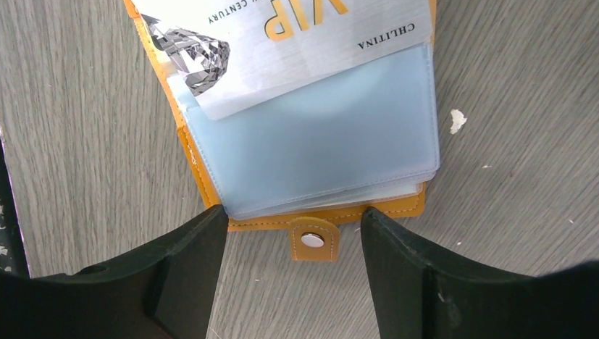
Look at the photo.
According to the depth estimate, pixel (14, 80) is 13cm from the camera.
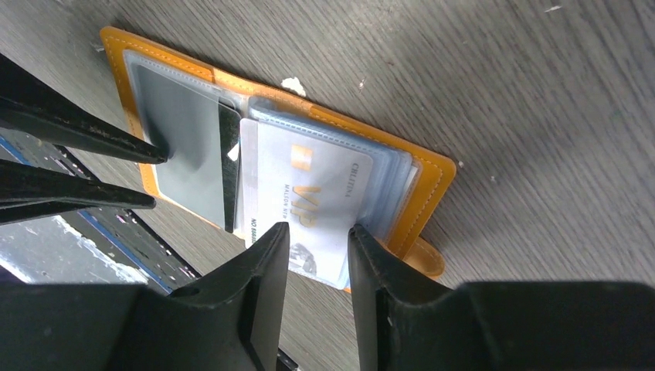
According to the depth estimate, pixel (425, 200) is 13cm from the camera.
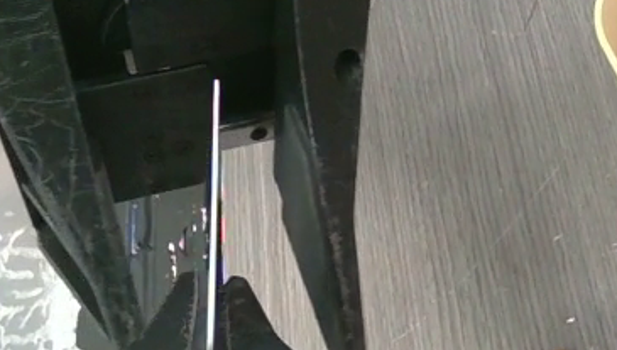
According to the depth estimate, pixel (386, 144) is 38cm from the camera.
